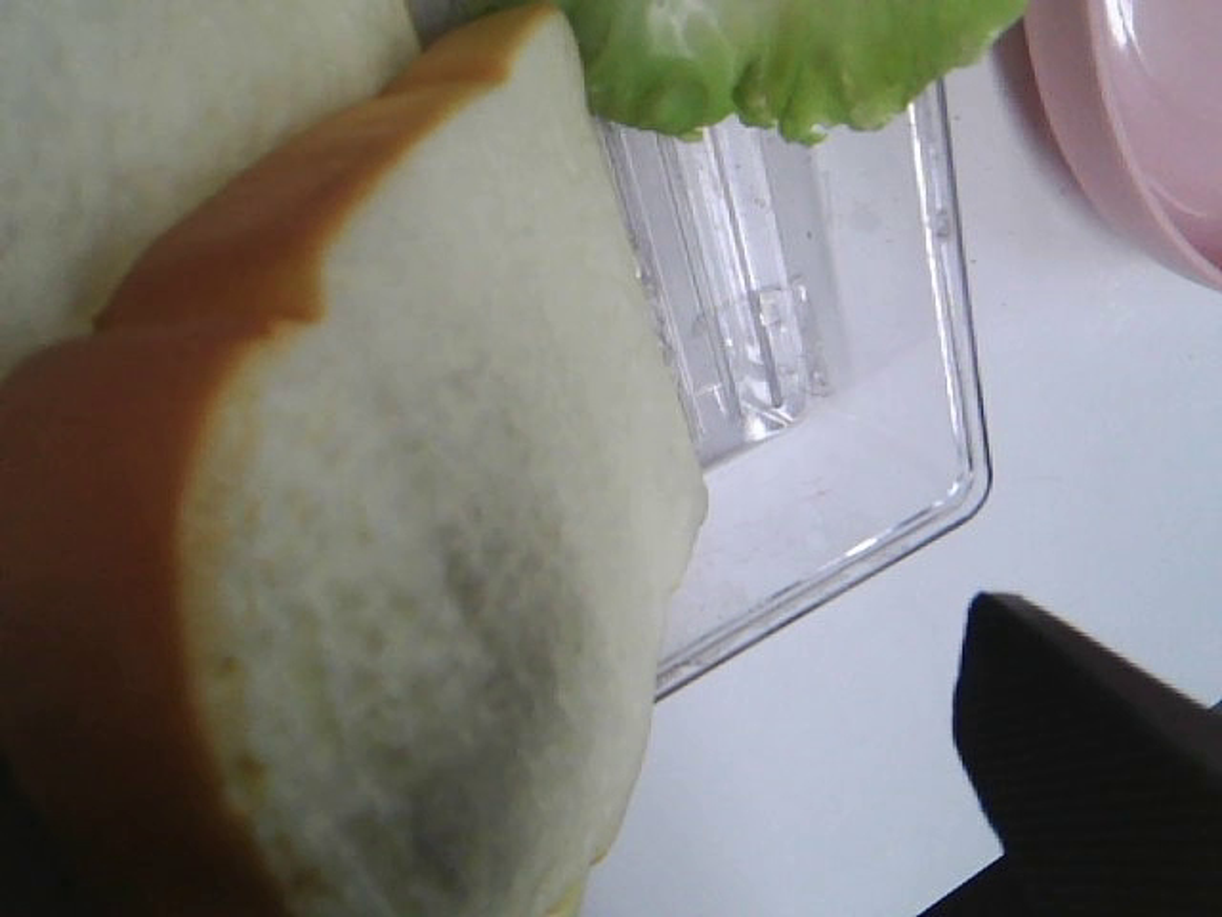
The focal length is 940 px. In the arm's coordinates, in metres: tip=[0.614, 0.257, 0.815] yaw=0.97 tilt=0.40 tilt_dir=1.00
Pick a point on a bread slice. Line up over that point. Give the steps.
Bread slice: at (138, 104)
Going straight down, the gripper lands at: (440, 438)
Offset right in the image ≈ -0.045 m
Offset up in the image ≈ 0.066 m
Image right, in the arm's axes = (cos(yaw), sin(yaw)) = (cos(0.97), sin(0.97)) = (0.565, 0.825)
Image up, in the arm's axes = (-sin(yaw), cos(yaw)) = (-0.825, 0.565)
Move = offset right · image right + offset up · image up = -0.045 · (0.565, 0.825) + 0.066 · (-0.825, 0.565) = (-0.080, 0.000) m
New position = tip + move = (0.614, 0.257) + (-0.080, 0.000) = (0.534, 0.257) m
Length of the move = √((-0.080)² + 0.000²) = 0.080 m
Lined up before the move (within 0.02 m)? 0.080 ≥ 0.02, so no
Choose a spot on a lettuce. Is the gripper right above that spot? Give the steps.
Lettuce: at (799, 67)
Going straight down, the gripper lands at: (440, 438)
Offset right in the image ≈ 0.061 m
Offset up in the image ≈ 0.072 m
Image right, in the arm's axes = (cos(yaw), sin(yaw)) = (cos(0.97), sin(0.97)) = (0.565, 0.825)
Image up, in the arm's axes = (-sin(yaw), cos(yaw)) = (-0.825, 0.565)
Move = offset right · image right + offset up · image up = 0.061 · (0.565, 0.825) + 0.072 · (-0.825, 0.565) = (-0.025, 0.091) m
New position = tip + move = (0.614, 0.257) + (-0.025, 0.091) = (0.589, 0.348) m
Length of the move = √((-0.025)² + 0.091²) = 0.094 m
Lined up (within 0.02 m)? 0.094 ≥ 0.02, so no
